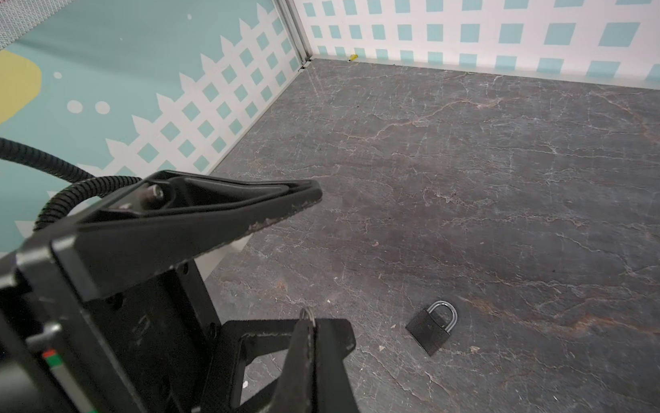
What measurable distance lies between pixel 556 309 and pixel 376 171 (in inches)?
9.80

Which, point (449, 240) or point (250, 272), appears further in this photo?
point (250, 272)

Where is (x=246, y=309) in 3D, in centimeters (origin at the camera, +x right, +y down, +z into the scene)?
(-11.7, 13.1, 37.8)

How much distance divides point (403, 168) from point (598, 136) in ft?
0.74

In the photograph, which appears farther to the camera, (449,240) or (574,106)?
(574,106)

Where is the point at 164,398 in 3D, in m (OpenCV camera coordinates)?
(-0.060, 0.064, 0.099)

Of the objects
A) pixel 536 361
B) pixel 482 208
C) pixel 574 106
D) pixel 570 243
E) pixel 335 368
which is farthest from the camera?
pixel 574 106

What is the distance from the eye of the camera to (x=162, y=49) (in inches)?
18.92

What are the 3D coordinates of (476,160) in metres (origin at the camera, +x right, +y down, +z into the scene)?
(0.198, -0.060, 0.378)

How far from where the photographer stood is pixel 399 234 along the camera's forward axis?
0.36m

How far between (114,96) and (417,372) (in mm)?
606

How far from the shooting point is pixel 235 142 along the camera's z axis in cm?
62.2

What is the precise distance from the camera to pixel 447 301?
0.31 m

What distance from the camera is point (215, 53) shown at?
1.824 ft

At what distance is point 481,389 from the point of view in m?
0.26

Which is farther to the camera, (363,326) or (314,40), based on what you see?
(314,40)

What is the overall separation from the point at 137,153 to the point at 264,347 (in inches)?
21.17

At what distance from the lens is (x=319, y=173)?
1.512 ft

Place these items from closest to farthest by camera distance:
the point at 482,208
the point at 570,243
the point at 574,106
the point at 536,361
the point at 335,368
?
the point at 335,368 → the point at 536,361 → the point at 570,243 → the point at 482,208 → the point at 574,106

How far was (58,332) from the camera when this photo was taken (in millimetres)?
73

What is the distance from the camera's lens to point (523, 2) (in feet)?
1.27

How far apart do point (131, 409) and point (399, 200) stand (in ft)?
1.14

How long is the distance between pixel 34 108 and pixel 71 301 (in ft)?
1.74
